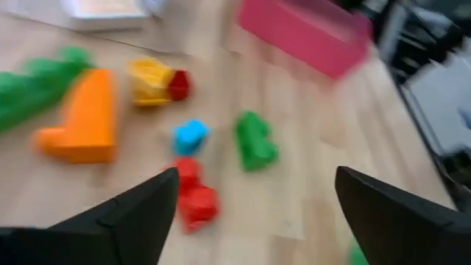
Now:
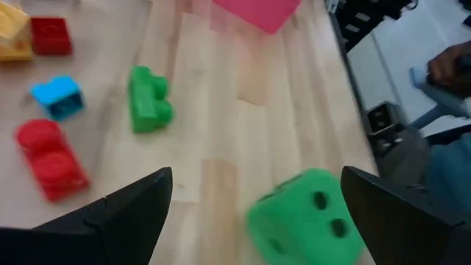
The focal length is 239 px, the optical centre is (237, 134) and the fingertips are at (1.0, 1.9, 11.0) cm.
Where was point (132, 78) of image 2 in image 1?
[243, 121]
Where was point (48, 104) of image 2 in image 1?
[189, 143]
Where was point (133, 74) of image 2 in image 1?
[243, 118]
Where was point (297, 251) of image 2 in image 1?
out of view
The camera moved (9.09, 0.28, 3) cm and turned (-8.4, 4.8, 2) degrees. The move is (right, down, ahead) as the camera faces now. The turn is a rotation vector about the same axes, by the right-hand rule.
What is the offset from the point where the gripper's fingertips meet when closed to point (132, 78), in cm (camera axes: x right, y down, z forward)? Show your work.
Same point in image 1: (243, 121)
Lens distortion: small
With the camera's turn undone = (243, 121) rotated by (8.4, -4.8, -2) degrees = (222, 85)
Disparity in x = 222 - 132 = 90 px
Pixels from centre = 222 - 237 = -15 px
Depth = (focal length · move right - pixels from centre · move ahead) / disparity = (239 · 9.09 - (-15) · 3) / 90 = (2172.51 - (-45)) / 90 = 2217.51 / 90 = 24.6 cm
Right of the camera = (x - centre x) · depth / focal length = (132 - 237) · 24.6 / 239 = -10.8 cm
Down from the camera = (y - centre y) · depth / focal length = (78 - 134) · 24.6 / 239 = -5.8 cm
Offset = (right, down, depth) - fingertips = (-10.8, -5.8, 24.6) - (1.0, 1.9, 11.0) = (-11.8, -7.7, 13.6) cm
Between the fingers? no
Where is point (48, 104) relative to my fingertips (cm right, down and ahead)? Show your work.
Same point in image 1: (189, 143)
Lens distortion: small
With the camera's turn undone = (189, 143) rotated by (8.4, -4.8, -2) degrees = (167, 110)
Disparity in x = 167 - 48 = 119 px
Pixels from centre = 167 - 237 = -70 px
Depth = (focal length · move right - pixels from centre · move ahead) / disparity = (239 · 9.09 - (-70) · 3) / 119 = (2172.51 - (-210)) / 119 = 2382.51 / 119 = 20.0 cm
Right of the camera ≈ -16.0 cm
Down from the camera ≈ -2.6 cm
Offset = (right, down, depth) - fingertips = (-16.0, -2.6, 20.0) - (1.0, 1.9, 11.0) = (-17.0, -4.5, 9.0) cm
Between the fingers? no
